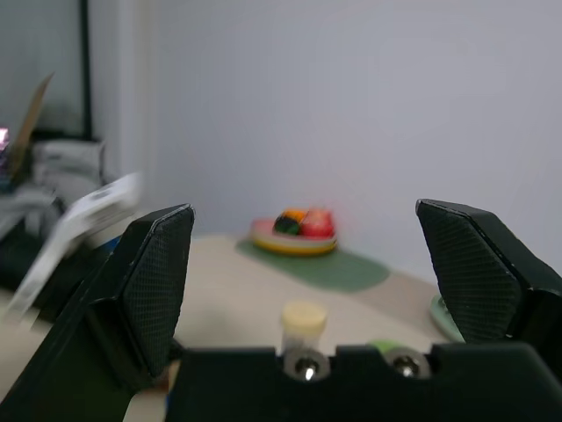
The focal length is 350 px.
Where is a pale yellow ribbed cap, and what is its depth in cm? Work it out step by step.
Position in the image: (303, 318)
Edge pixels: (282, 316), (326, 320)
Span in the image = √((326 - 282)² + (320 - 316)²) = 44 px
Real span ≈ 3.2 cm
Distance from the camera = focal length · real span / span in the image = 350 · 3.2 / 44 = 25.5 cm
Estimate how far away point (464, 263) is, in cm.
7.9
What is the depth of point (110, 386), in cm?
6.5
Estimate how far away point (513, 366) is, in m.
0.047
